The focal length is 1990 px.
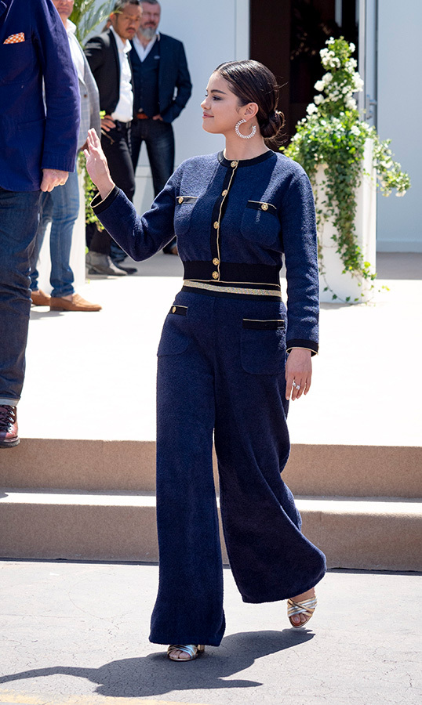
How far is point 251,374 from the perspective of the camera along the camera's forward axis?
16.7 ft

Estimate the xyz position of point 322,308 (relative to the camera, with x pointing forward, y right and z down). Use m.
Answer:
(12.81, 0.72, -0.29)

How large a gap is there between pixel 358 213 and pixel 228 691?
8549mm

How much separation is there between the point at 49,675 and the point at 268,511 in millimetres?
766

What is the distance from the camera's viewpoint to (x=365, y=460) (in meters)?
6.78

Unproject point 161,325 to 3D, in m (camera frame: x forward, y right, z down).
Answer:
(11.36, -0.28, -0.15)

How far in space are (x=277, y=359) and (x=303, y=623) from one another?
2.47 feet

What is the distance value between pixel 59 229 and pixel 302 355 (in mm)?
6946

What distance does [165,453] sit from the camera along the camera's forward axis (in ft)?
16.7

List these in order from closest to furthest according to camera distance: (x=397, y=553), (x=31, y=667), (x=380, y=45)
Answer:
(x=31, y=667) → (x=397, y=553) → (x=380, y=45)

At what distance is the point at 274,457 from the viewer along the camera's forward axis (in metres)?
5.24

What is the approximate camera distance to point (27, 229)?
6953 mm

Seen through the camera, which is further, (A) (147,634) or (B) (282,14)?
(B) (282,14)

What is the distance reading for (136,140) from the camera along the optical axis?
17506 mm

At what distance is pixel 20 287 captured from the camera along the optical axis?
6971 millimetres

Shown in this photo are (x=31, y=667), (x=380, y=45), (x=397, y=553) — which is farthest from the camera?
(x=380, y=45)

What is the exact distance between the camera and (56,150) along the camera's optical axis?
6949 millimetres

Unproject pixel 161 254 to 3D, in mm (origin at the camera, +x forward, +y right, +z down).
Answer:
(19324, -484, -948)

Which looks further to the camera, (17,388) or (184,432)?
(17,388)

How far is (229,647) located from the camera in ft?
17.1

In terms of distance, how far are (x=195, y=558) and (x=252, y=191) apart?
0.96 m

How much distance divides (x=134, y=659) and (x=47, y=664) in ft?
0.77

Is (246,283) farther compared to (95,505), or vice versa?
(95,505)
